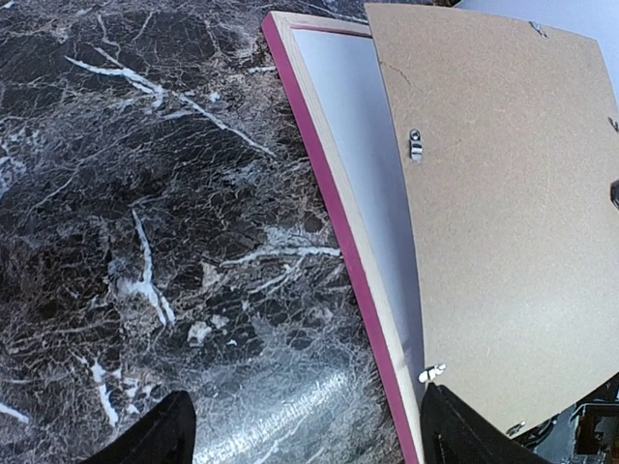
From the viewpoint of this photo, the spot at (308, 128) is 24.3 cm away.
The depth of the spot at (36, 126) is 15.2 cm.
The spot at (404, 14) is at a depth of 20.8 cm.
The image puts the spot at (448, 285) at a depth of 22.1 cm.
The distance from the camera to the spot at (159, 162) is 19.2 cm.
